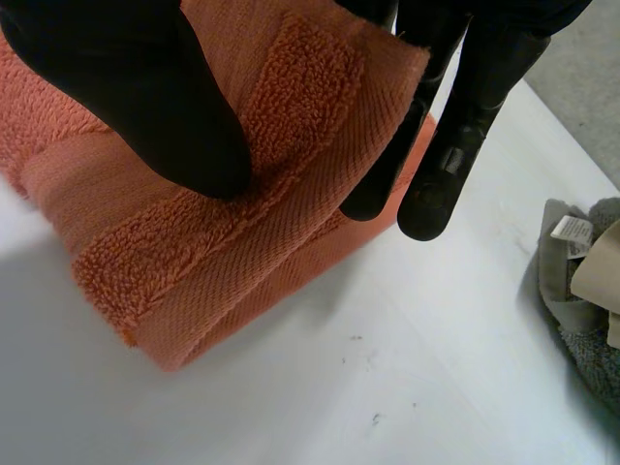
I want to know how far the spot at x=462, y=404 is from the camera. Use a full sentence. The distance between the camera and the spot at x=462, y=404 comes out to 188 millimetres.
I want to know how far the spot at x=155, y=420 is from the camera. Use a full sentence. The distance between the camera and the spot at x=155, y=420 comes out to 119 millimetres.
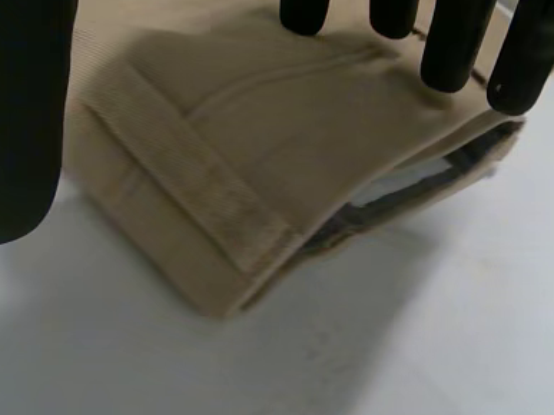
I want to know how far the spot at x=132, y=252 is from the camera. Use a full sentence. The distance between the camera and the spot at x=132, y=252 comes out to 128 millimetres.
I want to know how far the spot at x=221, y=387 is from the camera. Use a full sentence. The distance between the camera and the spot at x=221, y=387 comes out to 120 millimetres.
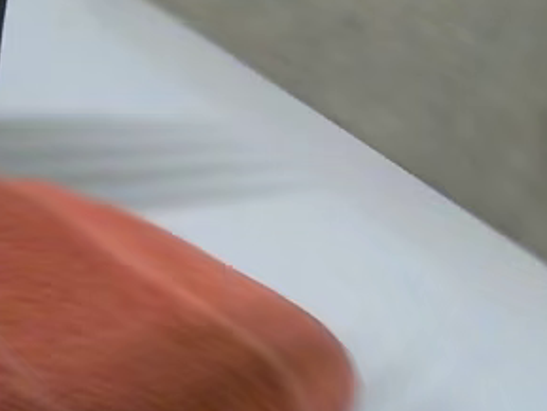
I want to know how far the spot at x=432, y=362 is from the camera. Use a full sentence. The distance between the camera and the spot at x=432, y=362 comes out to 401 millimetres.
I want to know how far the spot at x=493, y=391 is from the camera. Use a full sentence. The distance between the camera and the spot at x=493, y=391 comes out to 402 millimetres.
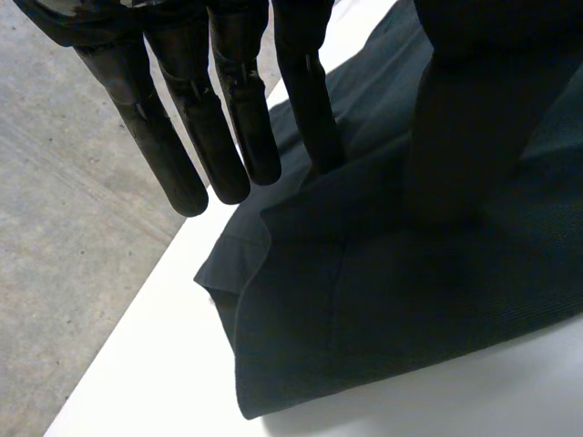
I want to know how far the spot at x=46, y=45 is from the camera. Use a full sentence. The distance between the camera and the spot at x=46, y=45 comes out to 475 millimetres.
I want to know how far the spot at x=143, y=239 is from the camera. Use a full sentence. The distance between the camera and the spot at x=143, y=239 comes out to 508 millimetres.
